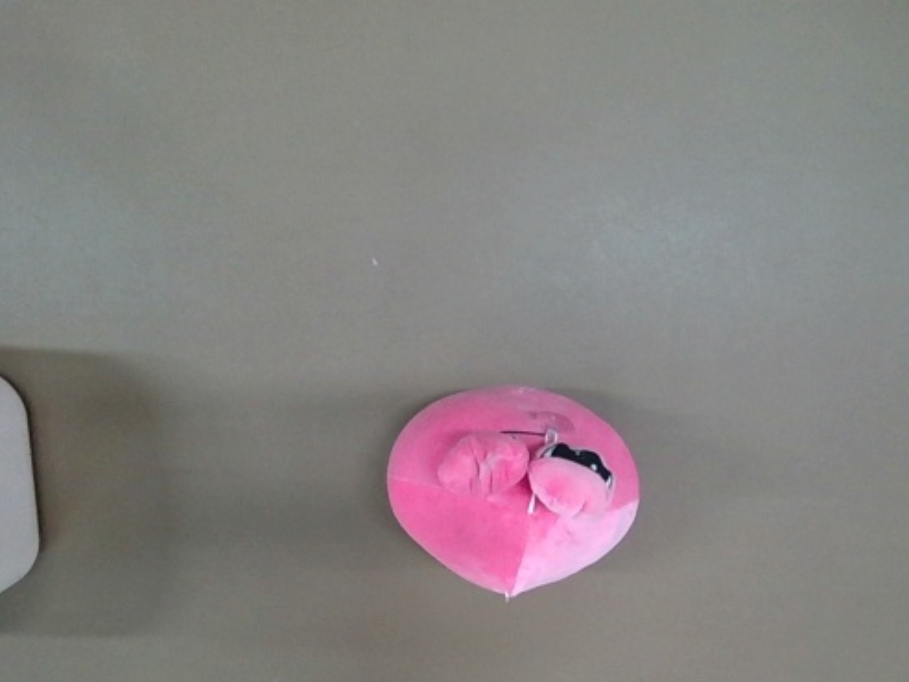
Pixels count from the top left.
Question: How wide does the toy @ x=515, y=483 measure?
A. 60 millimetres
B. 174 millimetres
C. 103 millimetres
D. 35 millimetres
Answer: B.

